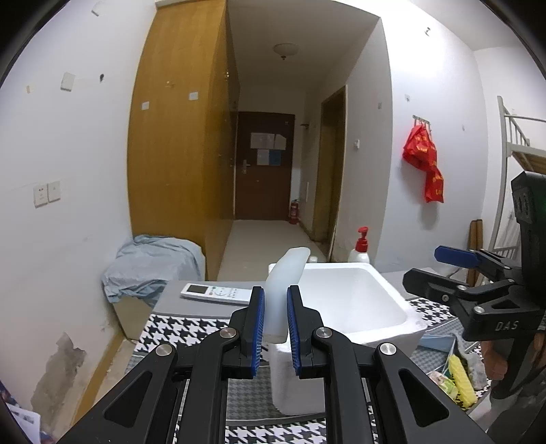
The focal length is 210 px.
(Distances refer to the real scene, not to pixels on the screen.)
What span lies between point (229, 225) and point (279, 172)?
4.779 feet

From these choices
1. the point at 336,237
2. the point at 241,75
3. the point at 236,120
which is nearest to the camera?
the point at 336,237

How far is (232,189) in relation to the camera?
3.421 metres

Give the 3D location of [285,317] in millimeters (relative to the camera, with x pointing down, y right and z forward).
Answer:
(48, 6, 122)

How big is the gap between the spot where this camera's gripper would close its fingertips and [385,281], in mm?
224

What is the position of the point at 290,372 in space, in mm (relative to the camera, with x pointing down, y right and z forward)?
(128, 15, 170)

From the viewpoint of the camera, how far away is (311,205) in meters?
3.146

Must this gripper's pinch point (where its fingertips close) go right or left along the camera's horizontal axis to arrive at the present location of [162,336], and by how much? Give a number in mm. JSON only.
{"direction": "left", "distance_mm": 222}

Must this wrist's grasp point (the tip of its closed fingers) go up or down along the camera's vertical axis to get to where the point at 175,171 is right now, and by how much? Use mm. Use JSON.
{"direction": "up", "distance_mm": 469}

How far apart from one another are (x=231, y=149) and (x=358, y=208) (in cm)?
206.0

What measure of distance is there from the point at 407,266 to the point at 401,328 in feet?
5.704

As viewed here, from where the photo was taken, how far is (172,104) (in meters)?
1.063

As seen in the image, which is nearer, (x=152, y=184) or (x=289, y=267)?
(x=289, y=267)

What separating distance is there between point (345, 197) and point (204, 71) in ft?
5.629

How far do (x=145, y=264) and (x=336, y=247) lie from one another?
188.3 centimetres

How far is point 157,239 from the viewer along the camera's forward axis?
1312mm

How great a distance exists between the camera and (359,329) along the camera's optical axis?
308 millimetres

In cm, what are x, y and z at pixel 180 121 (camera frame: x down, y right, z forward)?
(-75.2, -61.2, 111.6)

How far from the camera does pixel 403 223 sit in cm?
141.7

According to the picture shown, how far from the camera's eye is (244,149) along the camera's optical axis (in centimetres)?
355.8

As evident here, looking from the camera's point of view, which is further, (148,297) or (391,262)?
(391,262)

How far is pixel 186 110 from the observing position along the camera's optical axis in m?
1.095

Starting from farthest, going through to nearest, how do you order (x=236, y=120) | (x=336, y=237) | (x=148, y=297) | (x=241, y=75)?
(x=236, y=120) > (x=241, y=75) > (x=336, y=237) > (x=148, y=297)

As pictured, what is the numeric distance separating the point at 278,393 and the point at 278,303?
5.82 inches

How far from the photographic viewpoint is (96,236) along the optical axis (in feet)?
2.889

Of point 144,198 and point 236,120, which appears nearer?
point 144,198

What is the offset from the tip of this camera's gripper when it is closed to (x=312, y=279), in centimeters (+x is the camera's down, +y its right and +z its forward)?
(3.0, 5.9, 19.0)
